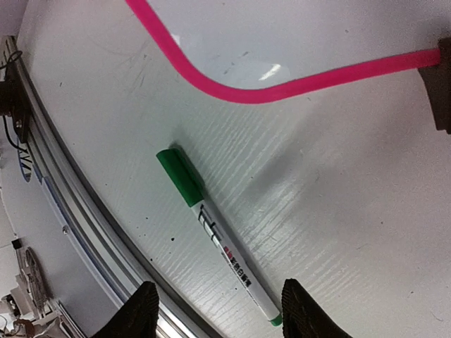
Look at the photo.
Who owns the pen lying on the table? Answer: The photo can't show that.
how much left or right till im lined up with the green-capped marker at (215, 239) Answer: The side-to-side move that centers the gripper on the green-capped marker at (215, 239) is 0.005m to the left.
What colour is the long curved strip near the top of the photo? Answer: Pink
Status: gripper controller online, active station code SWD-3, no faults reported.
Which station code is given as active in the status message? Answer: SWD-3
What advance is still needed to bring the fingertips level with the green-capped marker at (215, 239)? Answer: Depth-wise, along the approach, the green-capped marker at (215, 239) lies in front of the fingers by 0.055m.
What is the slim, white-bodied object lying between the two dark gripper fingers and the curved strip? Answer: A marker pen
